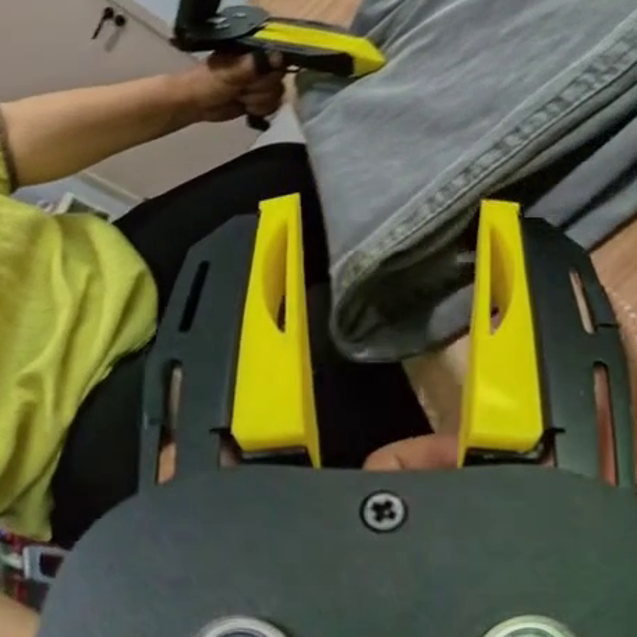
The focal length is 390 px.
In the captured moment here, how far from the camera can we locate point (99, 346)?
32.4 centimetres

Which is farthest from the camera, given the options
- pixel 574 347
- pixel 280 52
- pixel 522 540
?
pixel 280 52

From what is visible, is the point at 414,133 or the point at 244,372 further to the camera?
the point at 414,133

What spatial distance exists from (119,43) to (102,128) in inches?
64.08

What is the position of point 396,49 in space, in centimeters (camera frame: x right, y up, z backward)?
(5.4, 19.9, -23.7)

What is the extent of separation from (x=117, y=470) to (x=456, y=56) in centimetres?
36.7

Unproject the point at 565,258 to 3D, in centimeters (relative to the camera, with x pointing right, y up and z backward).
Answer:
(6.0, 1.2, -8.2)

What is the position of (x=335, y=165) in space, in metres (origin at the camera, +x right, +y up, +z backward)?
(0.009, 0.098, -0.236)

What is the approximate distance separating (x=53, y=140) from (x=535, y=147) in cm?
43.6

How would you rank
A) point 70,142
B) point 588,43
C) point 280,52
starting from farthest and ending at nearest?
point 70,142 → point 280,52 → point 588,43

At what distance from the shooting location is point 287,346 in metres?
0.080

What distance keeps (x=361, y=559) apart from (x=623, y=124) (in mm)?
154

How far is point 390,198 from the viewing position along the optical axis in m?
0.188

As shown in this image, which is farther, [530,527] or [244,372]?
[244,372]

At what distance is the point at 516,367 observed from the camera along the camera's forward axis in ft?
0.228

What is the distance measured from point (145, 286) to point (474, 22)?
0.372 m

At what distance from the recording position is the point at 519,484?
0.166 feet

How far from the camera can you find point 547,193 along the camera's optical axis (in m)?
0.122

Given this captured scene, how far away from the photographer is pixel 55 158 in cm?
34.5

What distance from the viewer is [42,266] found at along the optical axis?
32.1 cm

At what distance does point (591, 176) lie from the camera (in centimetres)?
10.8

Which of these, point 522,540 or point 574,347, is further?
point 574,347

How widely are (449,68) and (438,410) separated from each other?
0.190 meters
